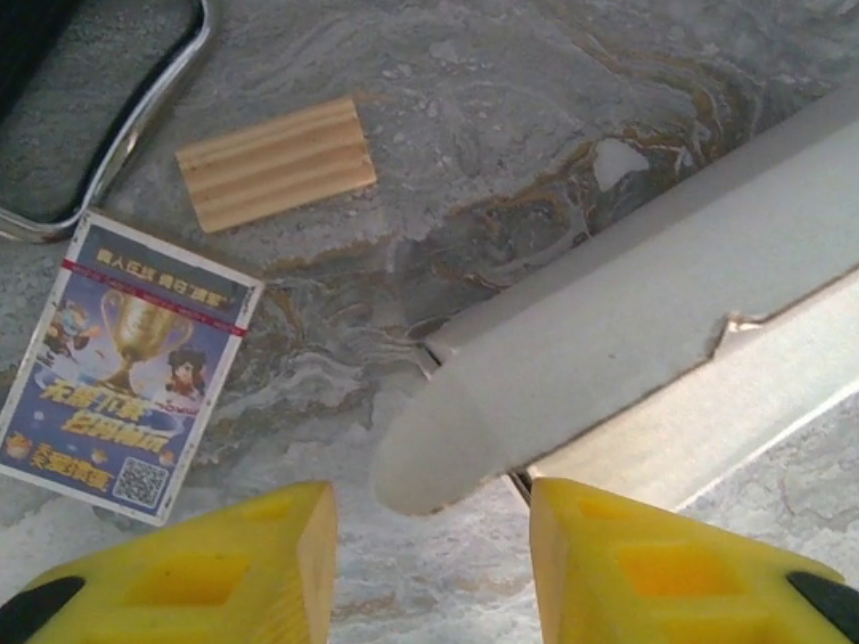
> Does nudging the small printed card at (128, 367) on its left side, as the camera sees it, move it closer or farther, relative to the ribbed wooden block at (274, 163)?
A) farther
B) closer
B
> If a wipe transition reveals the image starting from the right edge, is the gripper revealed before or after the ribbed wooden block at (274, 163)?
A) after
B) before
B
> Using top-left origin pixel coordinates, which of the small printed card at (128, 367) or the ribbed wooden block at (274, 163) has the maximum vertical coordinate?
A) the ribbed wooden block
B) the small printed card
B
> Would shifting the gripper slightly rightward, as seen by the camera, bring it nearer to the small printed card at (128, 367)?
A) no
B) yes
A
